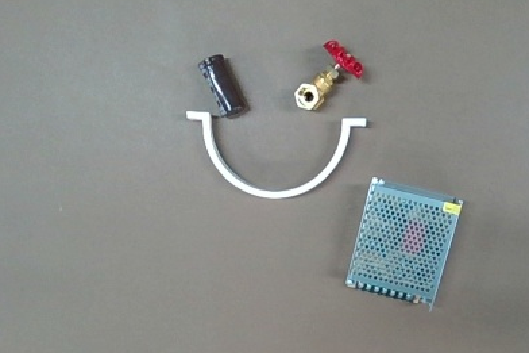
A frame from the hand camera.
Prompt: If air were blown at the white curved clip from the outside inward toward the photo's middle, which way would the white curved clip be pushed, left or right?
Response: Left

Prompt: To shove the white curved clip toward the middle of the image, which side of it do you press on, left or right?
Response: Right

